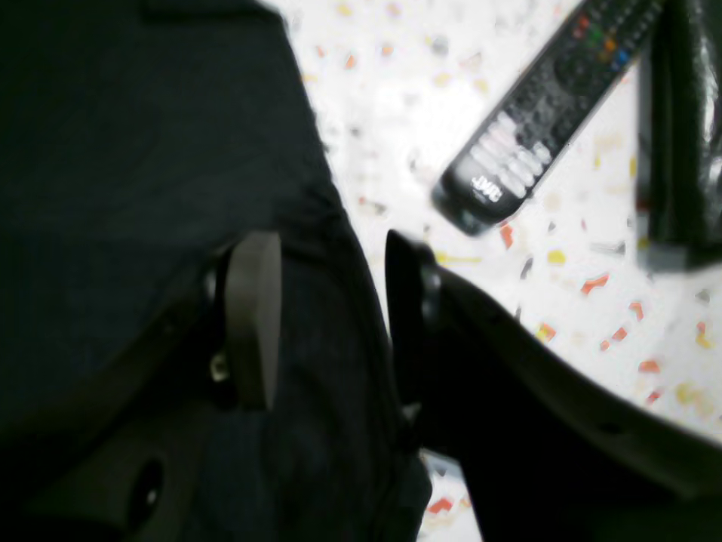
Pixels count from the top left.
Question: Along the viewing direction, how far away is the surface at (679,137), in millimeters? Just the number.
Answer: 255

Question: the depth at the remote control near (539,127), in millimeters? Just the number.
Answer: 230

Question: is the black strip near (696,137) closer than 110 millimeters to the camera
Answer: nope

